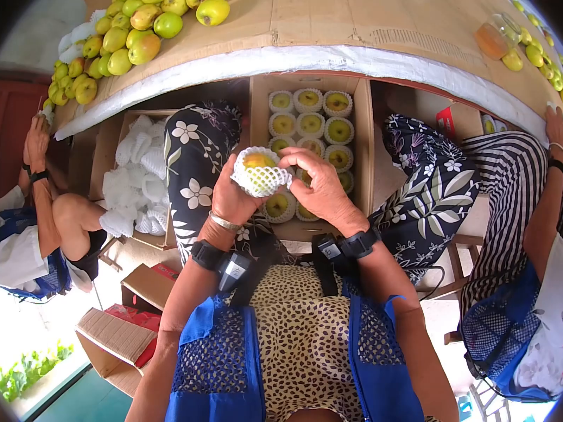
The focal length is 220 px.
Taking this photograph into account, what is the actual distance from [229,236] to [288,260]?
130 millimetres

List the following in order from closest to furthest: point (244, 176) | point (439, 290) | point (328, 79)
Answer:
point (244, 176), point (328, 79), point (439, 290)

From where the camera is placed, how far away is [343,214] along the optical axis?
290 mm

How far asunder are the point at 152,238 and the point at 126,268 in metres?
0.57

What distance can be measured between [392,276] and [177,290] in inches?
12.53

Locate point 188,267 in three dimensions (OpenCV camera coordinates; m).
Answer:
(-0.137, 0.082, 0.291)

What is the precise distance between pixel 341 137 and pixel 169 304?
1.821 ft

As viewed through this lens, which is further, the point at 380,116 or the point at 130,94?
the point at 380,116

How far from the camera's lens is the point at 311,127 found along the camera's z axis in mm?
559

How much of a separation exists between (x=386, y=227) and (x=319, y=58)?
289mm

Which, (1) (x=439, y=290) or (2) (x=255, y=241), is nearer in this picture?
(2) (x=255, y=241)

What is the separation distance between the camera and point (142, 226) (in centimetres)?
56.4

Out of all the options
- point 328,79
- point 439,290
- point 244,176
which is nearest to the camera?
point 244,176

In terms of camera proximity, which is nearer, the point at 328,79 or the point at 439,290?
the point at 328,79

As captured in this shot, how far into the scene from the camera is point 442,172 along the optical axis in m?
0.28

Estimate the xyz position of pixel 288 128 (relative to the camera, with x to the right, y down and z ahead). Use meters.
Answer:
(0.019, -0.232, 0.577)

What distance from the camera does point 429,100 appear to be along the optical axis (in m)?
0.56

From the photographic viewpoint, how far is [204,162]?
1.024 feet

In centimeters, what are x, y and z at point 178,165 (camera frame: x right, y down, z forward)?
(-15.9, -7.1, 30.2)

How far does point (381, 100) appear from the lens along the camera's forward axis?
546 millimetres

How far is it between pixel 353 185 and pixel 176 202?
0.48m

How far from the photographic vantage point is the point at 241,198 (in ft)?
1.10

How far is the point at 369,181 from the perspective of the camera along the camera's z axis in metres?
0.43
